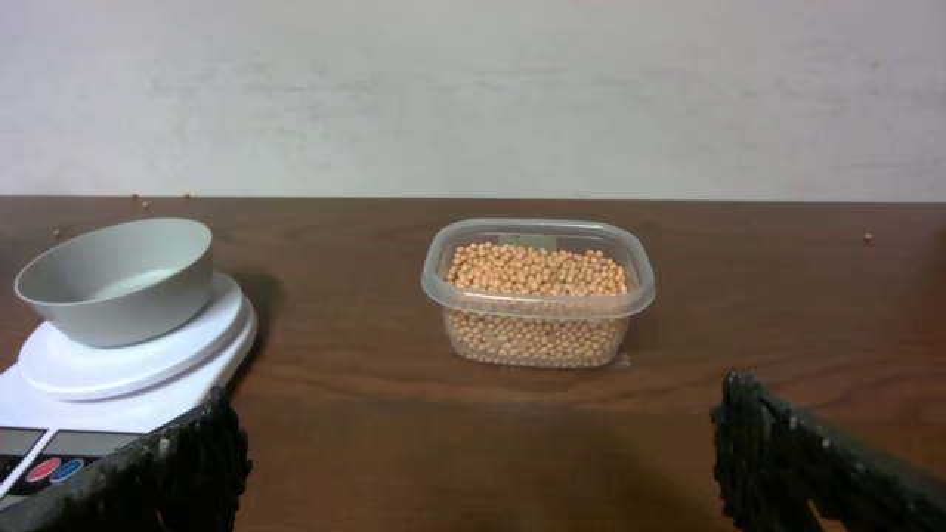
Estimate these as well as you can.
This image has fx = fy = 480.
- is the red button left of your jaws?
- yes
- Which direction should the gripper move sideways to line up with the bowl located at 104,309?
- left
- In which vertical direction within the image would the gripper move away from the red button?
- up
- To get the red button onto the bowl located at 104,309, is the required image direction down or up?
- up
